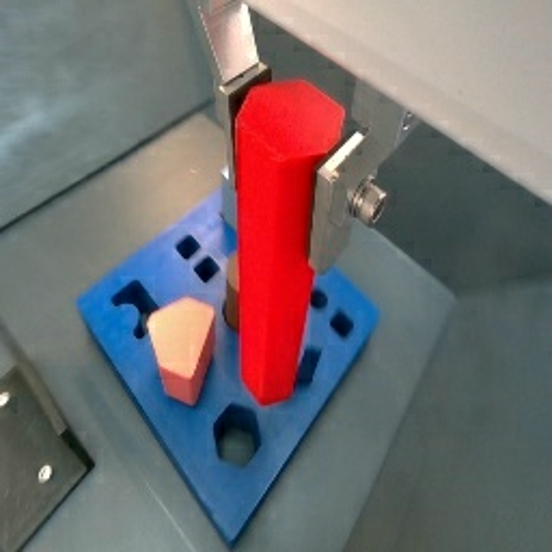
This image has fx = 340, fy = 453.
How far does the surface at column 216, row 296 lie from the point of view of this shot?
355 millimeters.
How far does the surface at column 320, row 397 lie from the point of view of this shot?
315 millimeters.
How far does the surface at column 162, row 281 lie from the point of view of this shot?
356 millimeters.
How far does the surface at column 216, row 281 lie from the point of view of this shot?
363 millimeters.
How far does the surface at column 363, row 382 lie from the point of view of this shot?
382 millimeters.
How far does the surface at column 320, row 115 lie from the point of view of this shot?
119 millimeters.
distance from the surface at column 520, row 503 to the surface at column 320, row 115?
269 millimeters.
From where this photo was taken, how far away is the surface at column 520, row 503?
246 millimeters.
